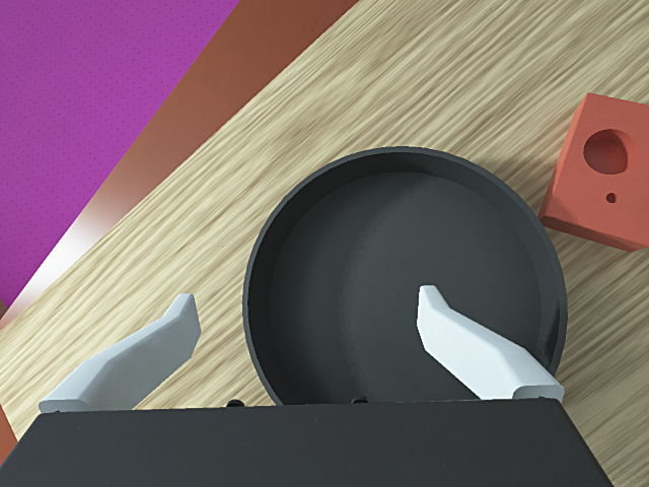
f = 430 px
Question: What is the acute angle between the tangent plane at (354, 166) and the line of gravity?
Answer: 3°

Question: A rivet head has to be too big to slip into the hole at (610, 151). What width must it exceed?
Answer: 22 millimetres

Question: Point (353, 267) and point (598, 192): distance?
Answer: 120 millimetres

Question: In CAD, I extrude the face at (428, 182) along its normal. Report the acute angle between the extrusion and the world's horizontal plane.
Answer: 90°

